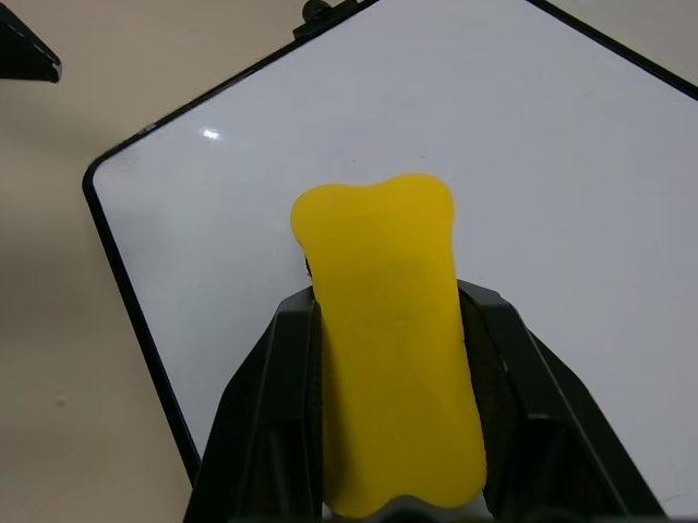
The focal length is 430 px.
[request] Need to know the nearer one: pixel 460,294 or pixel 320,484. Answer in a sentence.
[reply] Pixel 460,294 and pixel 320,484 differ in depth, and the closer of them is pixel 320,484.
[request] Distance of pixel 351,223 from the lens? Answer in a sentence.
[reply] Judging by eye, pixel 351,223 is 3.7 inches from the camera.
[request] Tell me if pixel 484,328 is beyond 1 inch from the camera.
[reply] yes
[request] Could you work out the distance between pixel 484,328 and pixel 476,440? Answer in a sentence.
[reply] Measured point to point, pixel 484,328 and pixel 476,440 are 0.8 inches apart.
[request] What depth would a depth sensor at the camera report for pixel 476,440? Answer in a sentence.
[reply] Judging by eye, pixel 476,440 is 3.0 inches from the camera.
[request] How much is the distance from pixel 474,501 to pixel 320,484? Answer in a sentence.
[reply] The straight-line distance between pixel 474,501 and pixel 320,484 is 1.2 inches.
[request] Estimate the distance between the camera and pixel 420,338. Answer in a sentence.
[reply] The range from the camera to pixel 420,338 is 3.3 inches.
